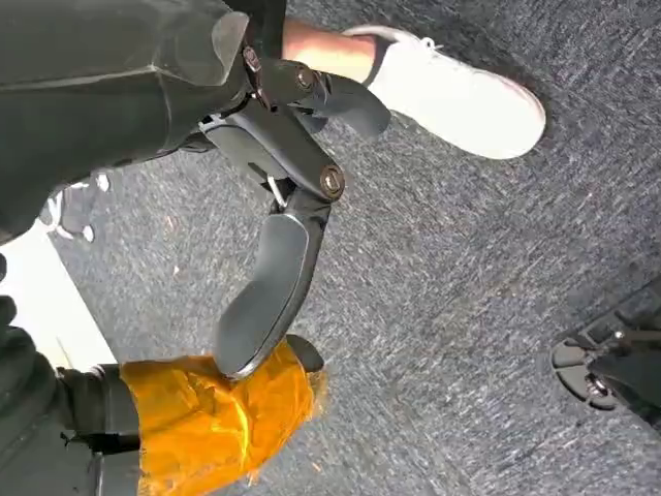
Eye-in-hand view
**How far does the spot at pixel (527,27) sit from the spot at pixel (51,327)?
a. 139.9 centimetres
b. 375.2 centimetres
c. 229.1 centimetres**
a. 139.9 centimetres

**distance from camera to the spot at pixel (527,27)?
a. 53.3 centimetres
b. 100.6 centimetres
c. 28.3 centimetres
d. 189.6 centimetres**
a. 53.3 centimetres

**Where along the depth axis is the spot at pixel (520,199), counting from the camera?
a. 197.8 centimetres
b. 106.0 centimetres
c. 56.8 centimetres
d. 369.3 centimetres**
c. 56.8 centimetres

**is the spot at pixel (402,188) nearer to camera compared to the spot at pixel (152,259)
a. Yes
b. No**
a. Yes

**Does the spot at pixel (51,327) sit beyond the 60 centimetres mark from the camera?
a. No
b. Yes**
b. Yes

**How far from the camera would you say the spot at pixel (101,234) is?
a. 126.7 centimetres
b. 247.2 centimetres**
a. 126.7 centimetres

